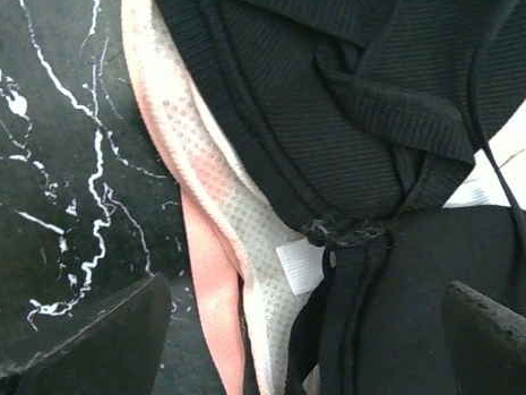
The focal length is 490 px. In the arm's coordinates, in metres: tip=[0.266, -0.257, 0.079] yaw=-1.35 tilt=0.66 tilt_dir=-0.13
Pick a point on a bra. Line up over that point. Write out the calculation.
Bra: pixel (347, 121)
Spot straight below the gripper: (273, 242)
Offset right in the picture ~ 0.025 m
Offset up in the picture ~ 0.049 m
Picture right, in the arm's axes = (cos(yaw), sin(yaw)) = (cos(-1.35), sin(-1.35)) = (0.219, -0.976)
Picture up, in the arm's axes = (-sin(yaw), cos(yaw)) = (0.976, 0.219)
Move = offset right * picture right + offset up * picture up = 0.025 * (0.219, -0.976) + 0.049 * (0.976, 0.219) = (0.053, -0.014) m
Goal = tip + move = (0.266, -0.257) + (0.053, -0.014) = (0.319, -0.271) m
Length of the move = sqrt(0.053**2 + (-0.014)**2) = 0.055 m
Lined up to begin with (within 0.02 m)? 0.055 >= 0.02, so no
